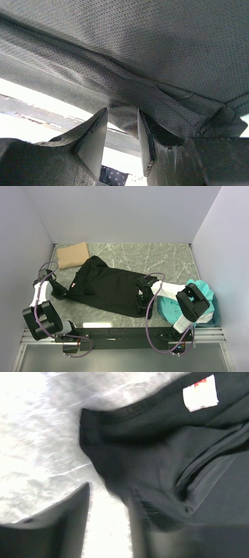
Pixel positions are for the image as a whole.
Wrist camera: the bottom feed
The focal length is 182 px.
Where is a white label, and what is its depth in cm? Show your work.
Pixel: (200, 392)
Edge pixels: (183, 398), (215, 389)
Apparent span = √((215 − 183)² + (398 − 389)²) = 33 px
True span ≈ 3.3 cm
Depth = focal length × true span ÷ apparent span = 182 × 3.3 ÷ 33 = 18.2 cm
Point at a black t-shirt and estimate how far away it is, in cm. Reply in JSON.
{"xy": [153, 447], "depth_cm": 19.3}
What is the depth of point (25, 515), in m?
0.23
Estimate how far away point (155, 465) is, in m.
0.21
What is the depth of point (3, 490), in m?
0.20
